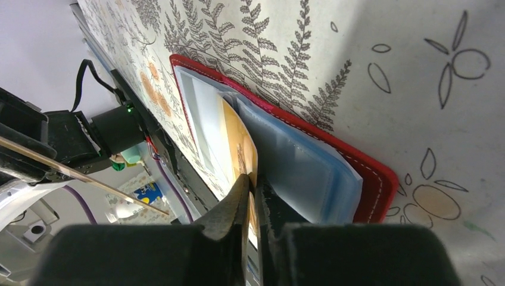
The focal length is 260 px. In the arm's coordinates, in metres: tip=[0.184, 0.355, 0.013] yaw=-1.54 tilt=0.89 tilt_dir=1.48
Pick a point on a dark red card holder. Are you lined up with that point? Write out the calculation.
Dark red card holder: at (379, 176)
Spot straight below the gripper: (266, 169)
Offset right in the picture ≈ 0.059 m
Offset up in the picture ≈ 0.049 m (as if seen from straight overhead; perspective puts the point's pixel below the landing spot)
Picture right, in the arm's axes = (cos(yaw), sin(yaw)) = (cos(-1.54), sin(-1.54)) = (0.031, -1.000)
Picture up, in the arm's axes = (-sin(yaw), cos(yaw)) = (1.000, 0.031)
Move = offset right × picture right + offset up × picture up = 0.059 × (0.031, -1.000) + 0.049 × (1.000, 0.031) = (0.051, -0.057) m
Goal = tip + move = (0.184, 0.355) + (0.051, -0.057) = (0.235, 0.298) m
Distance to move = √(0.051² + (-0.057)²) = 0.076 m
Lined up (within 0.02 m)? 0.076 ≥ 0.02, so no
